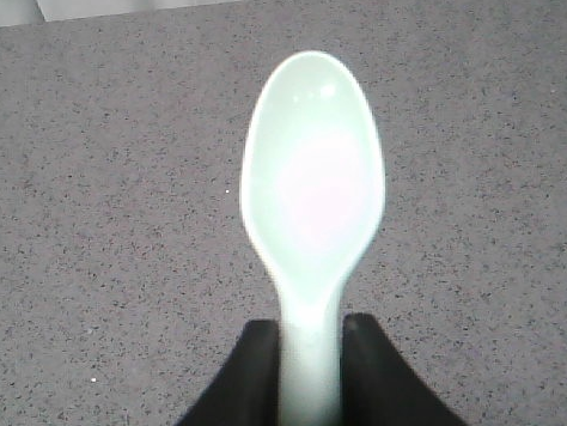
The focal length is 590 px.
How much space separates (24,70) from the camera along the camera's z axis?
2.080 ft

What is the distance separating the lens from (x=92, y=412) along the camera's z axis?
0.414m

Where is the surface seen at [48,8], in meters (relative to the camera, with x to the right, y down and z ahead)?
(-0.262, -0.228, 0.673)

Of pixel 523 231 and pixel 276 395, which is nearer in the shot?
pixel 276 395

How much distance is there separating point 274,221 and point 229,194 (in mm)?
388

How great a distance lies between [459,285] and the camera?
1.454 ft

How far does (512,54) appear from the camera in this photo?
59.0 cm

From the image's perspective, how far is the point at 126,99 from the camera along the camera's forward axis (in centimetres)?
59.6

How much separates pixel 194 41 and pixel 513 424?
1.583 ft

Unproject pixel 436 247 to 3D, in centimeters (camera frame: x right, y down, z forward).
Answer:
(12.1, 2.7, 46.5)

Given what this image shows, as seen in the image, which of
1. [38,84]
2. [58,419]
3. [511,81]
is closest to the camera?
[58,419]

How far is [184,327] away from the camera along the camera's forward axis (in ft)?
1.459

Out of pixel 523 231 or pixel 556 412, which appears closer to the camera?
pixel 556 412

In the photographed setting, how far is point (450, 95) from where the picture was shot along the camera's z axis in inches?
22.19

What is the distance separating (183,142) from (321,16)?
0.741ft

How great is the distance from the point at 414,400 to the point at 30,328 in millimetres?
430

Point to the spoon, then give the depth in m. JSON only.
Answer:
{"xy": [311, 187], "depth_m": 0.132}

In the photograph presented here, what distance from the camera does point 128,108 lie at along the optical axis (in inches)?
23.15
